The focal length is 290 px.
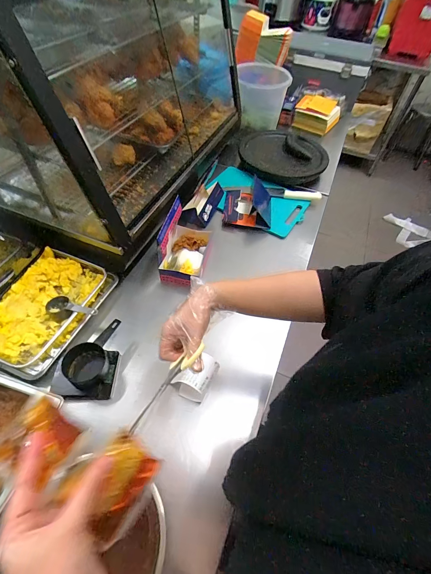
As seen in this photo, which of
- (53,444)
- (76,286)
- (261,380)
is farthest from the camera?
(261,380)

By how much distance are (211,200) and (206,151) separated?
0.609 feet

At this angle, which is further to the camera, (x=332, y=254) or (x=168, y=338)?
(x=332, y=254)

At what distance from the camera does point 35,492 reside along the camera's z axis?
281 mm

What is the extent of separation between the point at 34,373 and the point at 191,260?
1.487ft

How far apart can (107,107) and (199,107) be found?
68.6 cm

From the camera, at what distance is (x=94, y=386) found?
61.5 centimetres

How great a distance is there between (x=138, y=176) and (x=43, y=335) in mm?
528

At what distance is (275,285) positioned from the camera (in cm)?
47.8

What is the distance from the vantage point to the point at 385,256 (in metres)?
2.03

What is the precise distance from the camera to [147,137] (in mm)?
868

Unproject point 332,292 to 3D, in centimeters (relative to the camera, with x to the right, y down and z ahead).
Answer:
(18.8, 0.9, 46.4)

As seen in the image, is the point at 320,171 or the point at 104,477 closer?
the point at 104,477

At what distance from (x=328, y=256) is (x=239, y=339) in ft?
4.80

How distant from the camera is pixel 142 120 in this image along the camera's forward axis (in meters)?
0.84

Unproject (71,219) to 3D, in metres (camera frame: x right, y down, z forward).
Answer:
(-0.368, -0.172, 0.738)

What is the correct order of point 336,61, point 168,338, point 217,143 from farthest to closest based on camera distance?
point 336,61 > point 217,143 > point 168,338

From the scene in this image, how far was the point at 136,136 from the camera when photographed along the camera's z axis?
0.86 meters

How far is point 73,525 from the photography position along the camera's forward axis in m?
0.26

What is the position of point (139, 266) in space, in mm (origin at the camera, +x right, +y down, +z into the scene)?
(-217, -58, 820)

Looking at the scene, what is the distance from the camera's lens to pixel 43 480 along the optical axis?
0.29 meters

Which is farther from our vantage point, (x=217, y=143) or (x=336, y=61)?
(x=336, y=61)

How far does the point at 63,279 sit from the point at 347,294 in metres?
0.67
